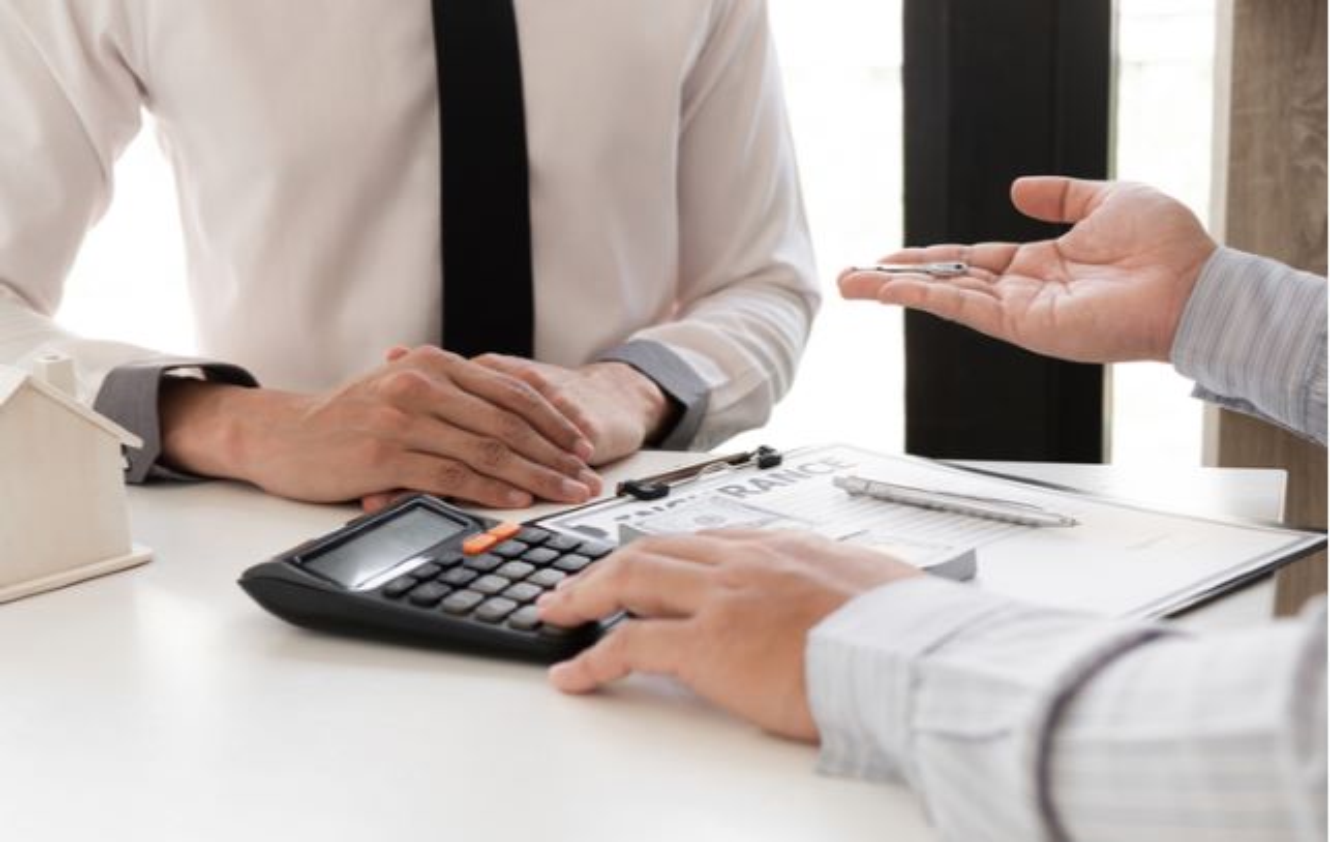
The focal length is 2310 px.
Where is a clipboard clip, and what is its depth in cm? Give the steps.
Pixel: (698, 472)
Edge pixels: (615, 493), (782, 454)
Size in the image = sqrt((782 - 615)^2 + (493 - 454)^2) = 171 px
Actual size: about 9.3 cm
Distance from the camera = focal length * actual size / size in the image = 2310 * 9.3 / 171 = 125.6 cm
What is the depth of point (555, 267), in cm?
158.3
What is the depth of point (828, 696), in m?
0.921
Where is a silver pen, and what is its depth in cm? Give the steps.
Pixel: (954, 501)
Edge pixels: (832, 480), (1078, 524)
Size in the image = sqrt((1078 - 832)^2 + (524 - 480)^2) = 250 px
Actual size: about 12.7 cm
Distance from the camera = focal length * actual size / size in the image = 2310 * 12.7 / 250 = 117.3 cm
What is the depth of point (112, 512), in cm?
117.8
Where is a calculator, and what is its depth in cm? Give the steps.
Pixel: (431, 582)
Edge pixels: (245, 574), (609, 623)
Size in the image = sqrt((609 - 245)^2 + (623 - 574)^2) = 367 px
Actual size: about 17.0 cm
Distance from the camera = focal length * actual size / size in the image = 2310 * 17.0 / 367 = 107.0 cm
